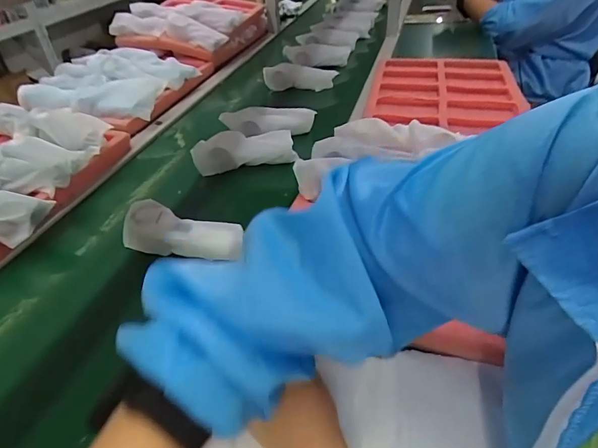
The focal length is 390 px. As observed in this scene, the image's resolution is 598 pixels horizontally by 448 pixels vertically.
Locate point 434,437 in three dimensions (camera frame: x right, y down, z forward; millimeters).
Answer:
(126, 197, 363)

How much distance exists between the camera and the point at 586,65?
1331 millimetres

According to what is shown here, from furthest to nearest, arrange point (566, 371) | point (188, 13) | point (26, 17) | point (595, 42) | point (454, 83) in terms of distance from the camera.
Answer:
point (26, 17)
point (595, 42)
point (188, 13)
point (454, 83)
point (566, 371)

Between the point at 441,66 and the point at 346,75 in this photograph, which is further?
the point at 346,75

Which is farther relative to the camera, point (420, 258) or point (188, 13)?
point (188, 13)

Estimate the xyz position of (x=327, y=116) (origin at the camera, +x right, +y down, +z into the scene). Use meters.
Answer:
(0.078, -0.293, 1.071)

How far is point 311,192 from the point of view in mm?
595

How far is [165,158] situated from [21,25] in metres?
1.742

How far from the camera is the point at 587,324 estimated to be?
7.71 inches

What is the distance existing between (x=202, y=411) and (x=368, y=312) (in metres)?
0.118

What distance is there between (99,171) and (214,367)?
630mm

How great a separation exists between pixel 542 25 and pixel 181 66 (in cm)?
109.6

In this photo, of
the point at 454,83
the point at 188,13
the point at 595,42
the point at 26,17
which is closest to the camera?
the point at 454,83

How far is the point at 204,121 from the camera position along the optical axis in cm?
108.1

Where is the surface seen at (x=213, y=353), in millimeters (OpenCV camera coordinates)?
(-54, 81, 245)

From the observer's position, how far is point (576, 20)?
1204 millimetres

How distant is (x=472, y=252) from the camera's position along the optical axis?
24.6 centimetres

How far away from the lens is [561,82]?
1.337 m

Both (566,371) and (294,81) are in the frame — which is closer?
(566,371)

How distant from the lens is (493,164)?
0.770 feet

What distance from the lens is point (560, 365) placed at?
245 millimetres

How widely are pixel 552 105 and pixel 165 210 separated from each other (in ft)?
1.567

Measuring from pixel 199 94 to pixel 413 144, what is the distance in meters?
0.658
